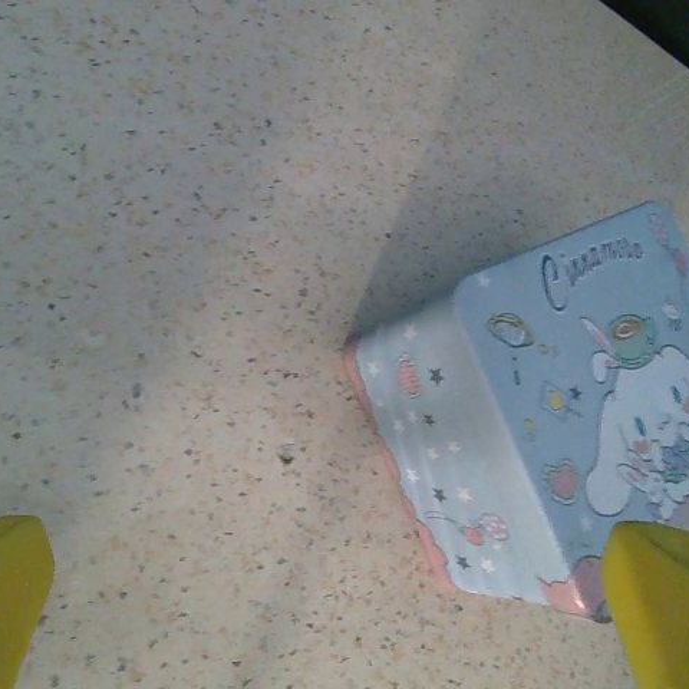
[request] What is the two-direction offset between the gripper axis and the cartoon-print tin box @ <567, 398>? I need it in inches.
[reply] right: 3.5, then down: 1.5
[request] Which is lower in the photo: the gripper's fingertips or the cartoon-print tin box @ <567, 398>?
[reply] the gripper's fingertips
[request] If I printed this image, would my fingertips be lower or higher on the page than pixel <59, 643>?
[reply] higher
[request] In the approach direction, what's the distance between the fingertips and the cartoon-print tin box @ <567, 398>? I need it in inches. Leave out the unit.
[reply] 4.2
